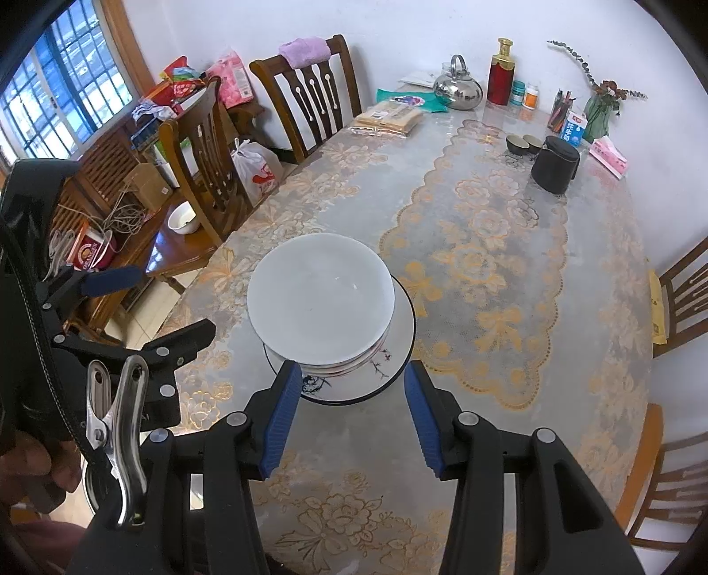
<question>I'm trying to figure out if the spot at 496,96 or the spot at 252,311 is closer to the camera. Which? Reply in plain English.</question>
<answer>Between the spot at 496,96 and the spot at 252,311, the one closer to the camera is the spot at 252,311.</answer>
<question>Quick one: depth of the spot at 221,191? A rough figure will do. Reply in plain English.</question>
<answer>The spot at 221,191 lies at roughly 86 cm from the camera.</answer>
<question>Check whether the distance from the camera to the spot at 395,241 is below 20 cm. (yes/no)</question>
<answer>no</answer>
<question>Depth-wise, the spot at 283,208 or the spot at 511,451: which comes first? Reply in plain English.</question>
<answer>When the spot at 283,208 and the spot at 511,451 are compared by distance to the camera, the closer is the spot at 511,451.</answer>
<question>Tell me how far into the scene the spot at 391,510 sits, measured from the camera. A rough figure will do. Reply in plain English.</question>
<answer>From where the picture was taken, the spot at 391,510 is about 24 cm away.</answer>
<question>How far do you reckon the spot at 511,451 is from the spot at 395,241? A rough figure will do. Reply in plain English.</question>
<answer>The distance of the spot at 511,451 from the spot at 395,241 is about 37 cm.</answer>
